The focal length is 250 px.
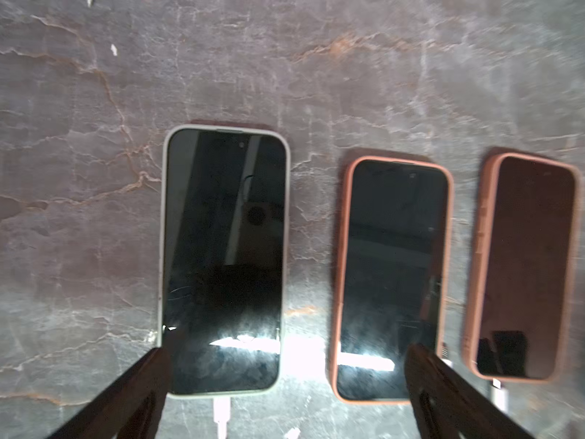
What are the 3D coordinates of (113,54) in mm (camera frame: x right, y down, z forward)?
(-109, -94, 147)

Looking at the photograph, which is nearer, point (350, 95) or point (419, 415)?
point (419, 415)

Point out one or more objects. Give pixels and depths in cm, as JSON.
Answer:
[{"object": "pale-cased phone", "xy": [223, 258], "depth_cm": 14.9}]

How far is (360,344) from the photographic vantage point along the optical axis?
16.6 cm

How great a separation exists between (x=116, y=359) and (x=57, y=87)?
156mm

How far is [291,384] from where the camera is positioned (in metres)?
0.163

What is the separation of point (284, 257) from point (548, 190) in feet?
0.668

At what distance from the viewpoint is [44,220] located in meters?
0.141

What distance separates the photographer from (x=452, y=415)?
0.070 m

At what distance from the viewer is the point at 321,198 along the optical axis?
16.7 centimetres

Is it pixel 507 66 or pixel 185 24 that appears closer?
pixel 185 24

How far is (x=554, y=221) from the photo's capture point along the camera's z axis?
0.188m

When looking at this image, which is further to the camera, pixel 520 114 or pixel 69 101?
pixel 520 114

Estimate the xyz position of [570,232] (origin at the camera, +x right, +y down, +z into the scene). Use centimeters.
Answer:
(21.1, 0.9, 19.1)

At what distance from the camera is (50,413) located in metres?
0.141

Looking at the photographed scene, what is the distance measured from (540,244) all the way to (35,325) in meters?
0.340

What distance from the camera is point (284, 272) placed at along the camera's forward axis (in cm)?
15.4

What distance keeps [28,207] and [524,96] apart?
34.7 centimetres
